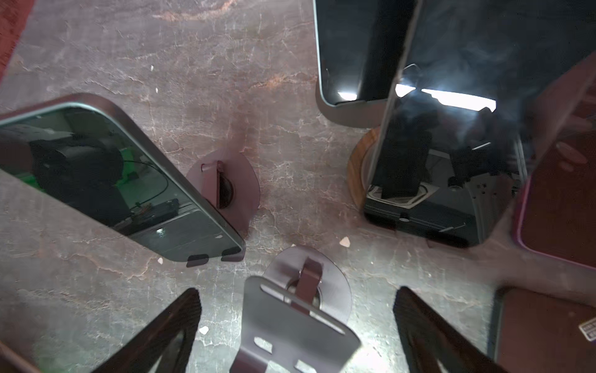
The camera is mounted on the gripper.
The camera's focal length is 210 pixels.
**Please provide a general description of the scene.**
Several phones, some of them resting on stands, are arranged on a mottled surface. A stand without a phone is near the bottom centre, between the dark fingers of a gripper. Bright reflections appear on some of the glossy screens.

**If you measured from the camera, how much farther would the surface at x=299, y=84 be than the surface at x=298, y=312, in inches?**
4.9 inches.

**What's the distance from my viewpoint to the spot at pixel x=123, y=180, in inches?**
4.3 inches.

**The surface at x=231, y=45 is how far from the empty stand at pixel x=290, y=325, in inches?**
10.2 inches.

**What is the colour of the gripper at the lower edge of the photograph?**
The gripper is black.

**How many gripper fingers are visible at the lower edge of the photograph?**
Two gripper fingers are visible.

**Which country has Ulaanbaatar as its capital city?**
Mongolia

